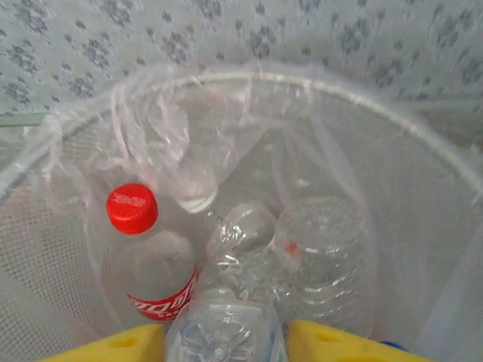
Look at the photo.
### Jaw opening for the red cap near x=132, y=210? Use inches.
Approx. 1.1 inches.

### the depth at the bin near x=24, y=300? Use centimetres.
Approx. 19.4 centimetres.

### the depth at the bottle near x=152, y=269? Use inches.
Approx. 9.7 inches.

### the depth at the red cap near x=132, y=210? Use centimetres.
Approx. 20.5 centimetres.

